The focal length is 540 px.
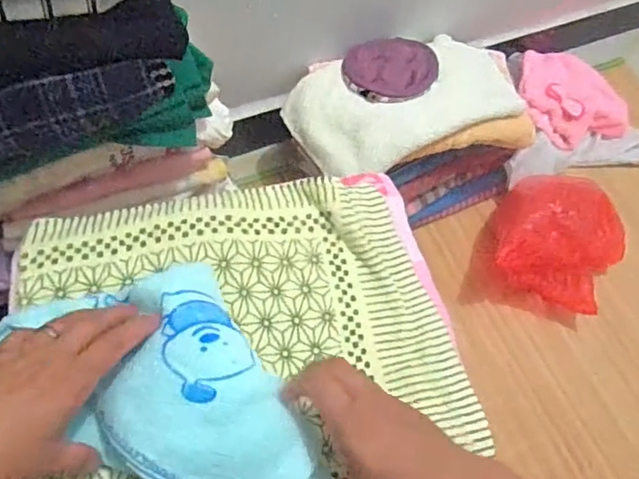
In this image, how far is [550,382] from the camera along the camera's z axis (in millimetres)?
795

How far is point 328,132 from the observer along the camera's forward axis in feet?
2.47

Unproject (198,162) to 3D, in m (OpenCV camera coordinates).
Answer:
(-0.147, -0.094, 0.661)

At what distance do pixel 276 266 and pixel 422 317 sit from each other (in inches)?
5.62

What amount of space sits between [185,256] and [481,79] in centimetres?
54.2

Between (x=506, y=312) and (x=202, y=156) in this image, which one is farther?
(x=506, y=312)

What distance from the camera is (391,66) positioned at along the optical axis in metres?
0.77

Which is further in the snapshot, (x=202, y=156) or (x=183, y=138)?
(x=202, y=156)

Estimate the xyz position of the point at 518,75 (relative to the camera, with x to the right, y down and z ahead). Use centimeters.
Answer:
(36.4, -30.1, 97.6)

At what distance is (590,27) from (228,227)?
101.9cm

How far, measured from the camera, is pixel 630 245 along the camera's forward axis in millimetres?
880

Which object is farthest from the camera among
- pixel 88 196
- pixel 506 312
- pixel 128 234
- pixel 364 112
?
pixel 506 312

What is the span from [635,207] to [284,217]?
0.68 meters

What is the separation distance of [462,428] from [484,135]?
451 mm

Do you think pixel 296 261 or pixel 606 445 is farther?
pixel 606 445

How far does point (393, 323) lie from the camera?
1.630 ft

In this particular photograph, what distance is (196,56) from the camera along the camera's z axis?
55.3cm

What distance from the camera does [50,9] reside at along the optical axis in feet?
1.38

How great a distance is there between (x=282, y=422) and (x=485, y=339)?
530mm

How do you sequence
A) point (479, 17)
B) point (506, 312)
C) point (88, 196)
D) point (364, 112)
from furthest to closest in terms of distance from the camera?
point (479, 17)
point (506, 312)
point (364, 112)
point (88, 196)

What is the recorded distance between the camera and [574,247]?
80.6 centimetres

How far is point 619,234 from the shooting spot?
828 mm

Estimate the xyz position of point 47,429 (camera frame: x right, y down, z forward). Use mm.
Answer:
(-167, 116, 340)
